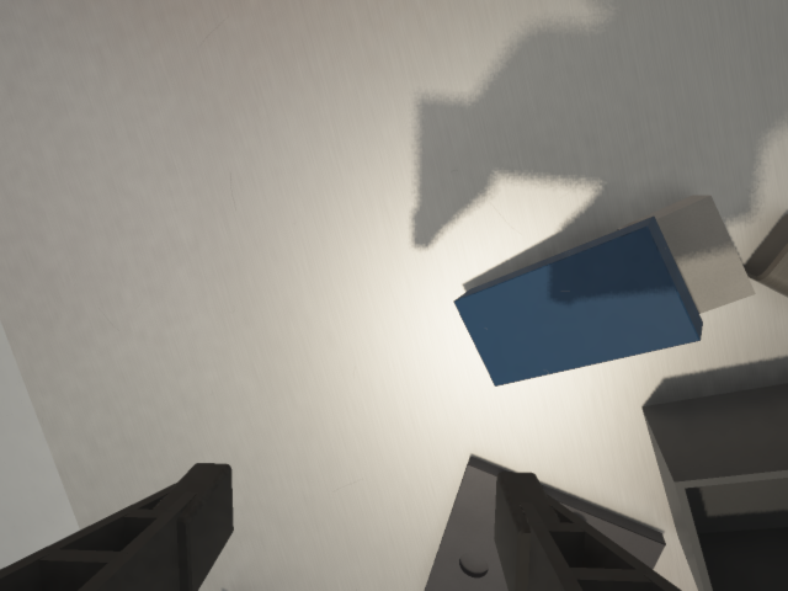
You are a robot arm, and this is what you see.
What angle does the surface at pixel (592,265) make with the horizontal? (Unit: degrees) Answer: 18
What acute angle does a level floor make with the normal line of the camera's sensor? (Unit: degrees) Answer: 68
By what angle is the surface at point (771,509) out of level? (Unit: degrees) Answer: 0
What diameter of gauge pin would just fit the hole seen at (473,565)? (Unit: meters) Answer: 0.02
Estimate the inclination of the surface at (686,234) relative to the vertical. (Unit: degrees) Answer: 90
